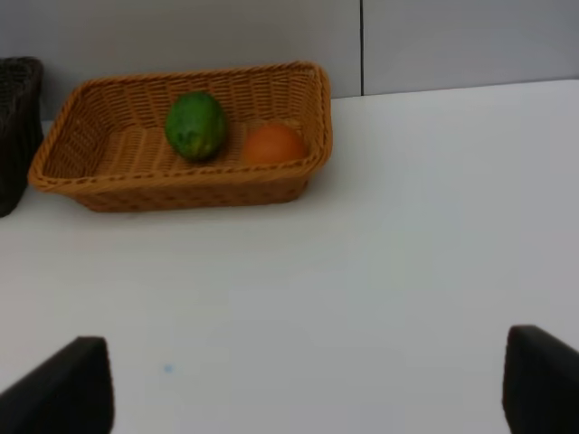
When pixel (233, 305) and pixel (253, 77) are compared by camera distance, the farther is pixel (253, 77).
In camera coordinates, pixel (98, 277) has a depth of 51.8 centimeters.
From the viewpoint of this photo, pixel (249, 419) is 39.9 centimeters away.
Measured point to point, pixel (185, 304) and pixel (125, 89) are 30.6 centimeters apart.
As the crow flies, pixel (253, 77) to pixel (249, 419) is 39.7 centimeters.
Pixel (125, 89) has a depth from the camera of 65.6 centimeters.
